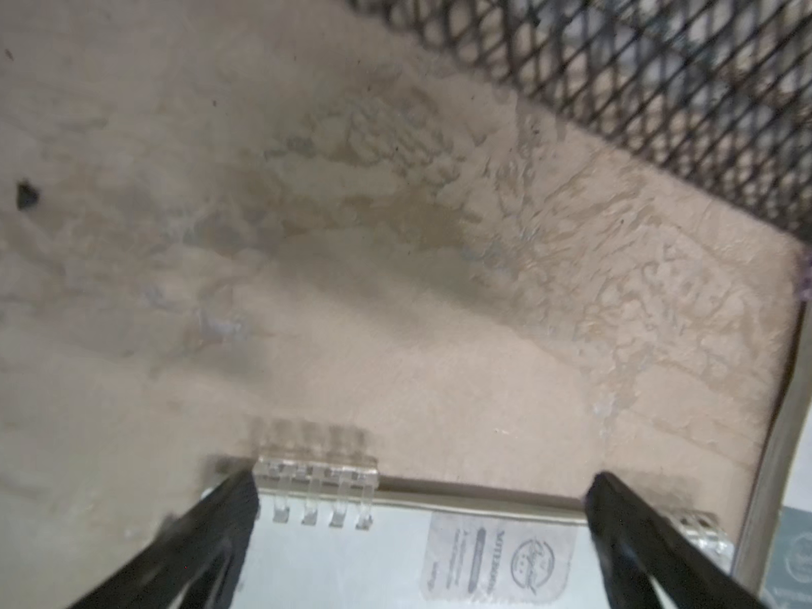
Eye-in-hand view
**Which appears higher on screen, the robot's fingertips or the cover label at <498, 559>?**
the robot's fingertips

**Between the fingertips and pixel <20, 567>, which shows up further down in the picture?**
pixel <20, 567>

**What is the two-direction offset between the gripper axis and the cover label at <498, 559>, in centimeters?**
2.7 centimeters right, then 5.5 centimeters down

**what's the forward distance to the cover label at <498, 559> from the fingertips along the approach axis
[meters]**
0.011 meters

